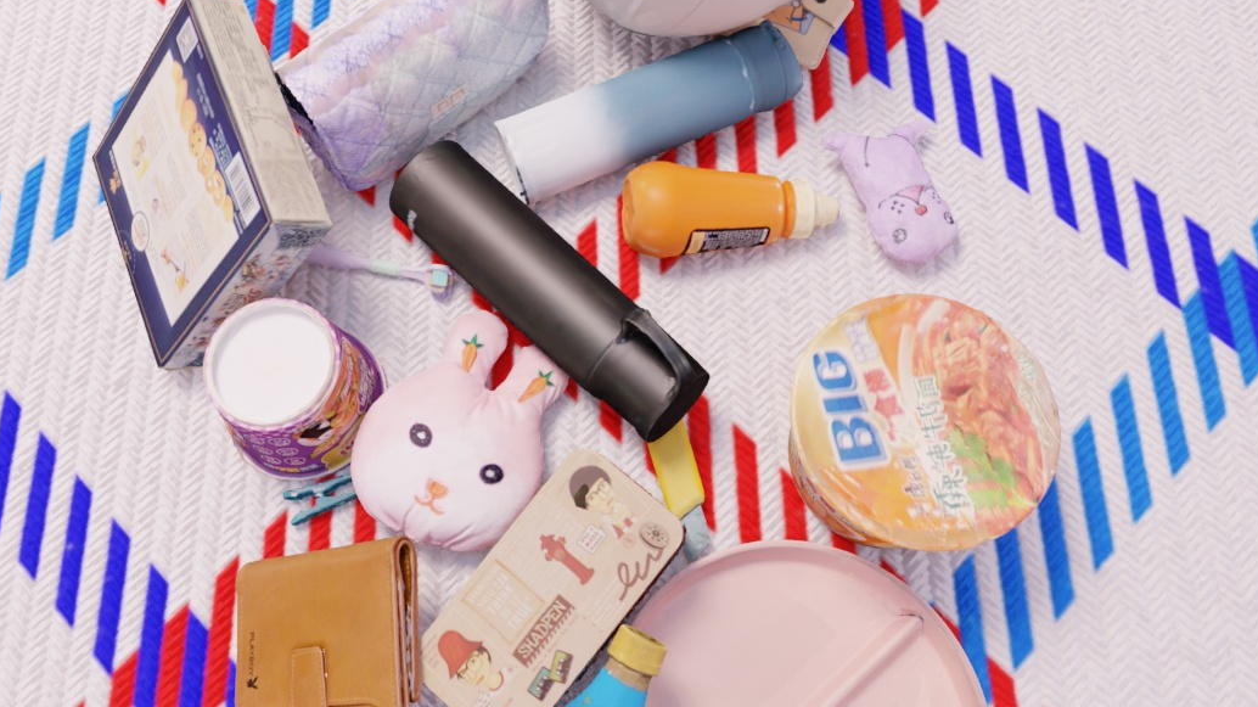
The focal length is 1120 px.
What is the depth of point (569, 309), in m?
0.70
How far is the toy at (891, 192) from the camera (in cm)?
78.0
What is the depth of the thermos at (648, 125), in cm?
79.4
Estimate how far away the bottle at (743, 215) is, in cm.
77.1
